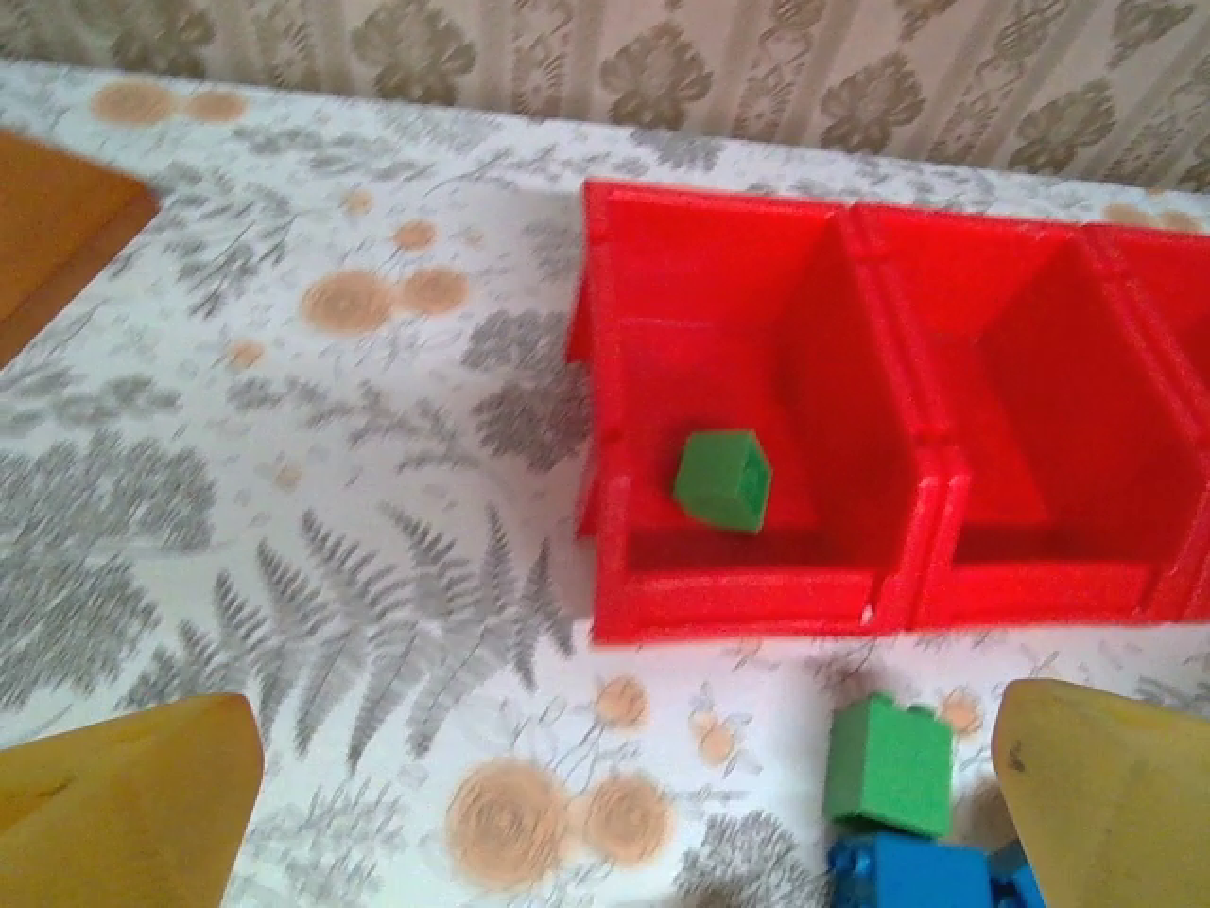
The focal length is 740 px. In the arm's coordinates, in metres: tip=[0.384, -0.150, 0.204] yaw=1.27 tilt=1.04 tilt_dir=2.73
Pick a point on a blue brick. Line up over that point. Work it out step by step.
Blue brick: pixel (883, 869)
Where the gripper would land: (522, 856)
Gap right in the picture ~ 0.113 m
Gap up in the picture ~ -0.006 m
Picture right, in the arm's axes = (cos(yaw), sin(yaw)) = (cos(1.27), sin(1.27)) = (0.296, 0.955)
Picture up, in the arm's axes = (-sin(yaw), cos(yaw)) = (-0.955, 0.296)
Move = gap right * picture right + gap up * picture up = 0.113 * (0.296, 0.955) + (-0.006) * (-0.955, 0.296) = (0.039, 0.106) m
Goal = tip + move = (0.384, -0.150) + (0.039, 0.106) = (0.423, -0.044) m
Length of the move = sqrt(0.039**2 + 0.106**2) = 0.113 m
Lined up already (within 0.02 m)? 0.113 >= 0.02, so no
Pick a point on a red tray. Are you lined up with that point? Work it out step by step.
Red tray: pixel (985, 468)
Where the gripper would land: (522, 856)
Gap right in the picture ~ 0.216 m
Gap up in the picture ~ 0.168 m
Picture right, in the arm's axes = (cos(yaw), sin(yaw)) = (cos(1.27), sin(1.27)) = (0.296, 0.955)
Picture up, in the arm's axes = (-sin(yaw), cos(yaw)) = (-0.955, 0.296)
Move = gap right * picture right + gap up * picture up = 0.216 * (0.296, 0.955) + 0.168 * (-0.955, 0.296) = (-0.097, 0.256) m
Goal = tip + move = (0.384, -0.150) + (-0.097, 0.256) = (0.287, 0.106) m
Length of the move = sqrt((-0.097)**2 + 0.256**2) = 0.274 m
Lined up (within 0.02 m)? 0.274 >= 0.02, so no
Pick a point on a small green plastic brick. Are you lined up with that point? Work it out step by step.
Small green plastic brick: pixel (725, 473)
Where the gripper would land: (522, 856)
Gap right in the picture ~ 0.073 m
Gap up in the picture ~ 0.136 m
Picture right, in the arm's axes = (cos(yaw), sin(yaw)) = (cos(1.27), sin(1.27)) = (0.296, 0.955)
Picture up, in the arm's axes = (-sin(yaw), cos(yaw)) = (-0.955, 0.296)
Move = gap right * picture right + gap up * picture up = 0.073 * (0.296, 0.955) + 0.136 * (-0.955, 0.296) = (-0.108, 0.110) m
Goal = tip + move = (0.384, -0.150) + (-0.108, 0.110) = (0.276, -0.040) m
Length of the move = sqrt((-0.108)**2 + 0.110**2) = 0.154 m
Lined up (within 0.02 m)? 0.154 >= 0.02, so no
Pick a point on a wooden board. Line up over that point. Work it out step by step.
Wooden board: pixel (69, 212)
Where the gripper would land: (522, 856)
Gap right in the picture ~ -0.221 m
Gap up in the picture ~ 0.252 m
Picture right, in the arm's axes = (cos(yaw), sin(yaw)) = (cos(1.27), sin(1.27)) = (0.296, 0.955)
Picture up, in the arm's axes = (-sin(yaw), cos(yaw)) = (-0.955, 0.296)
Move = gap right * picture right + gap up * picture up = -0.221 * (0.296, 0.955) + 0.252 * (-0.955, 0.296) = (-0.306, -0.136) m
Goal = tip + move = (0.384, -0.150) + (-0.306, -0.136) = (0.078, -0.286) m
Length of the move = sqrt((-0.306)**2 + (-0.136)**2) = 0.335 m
Lined up already (within 0.02 m)? 0.335 >= 0.02, so no
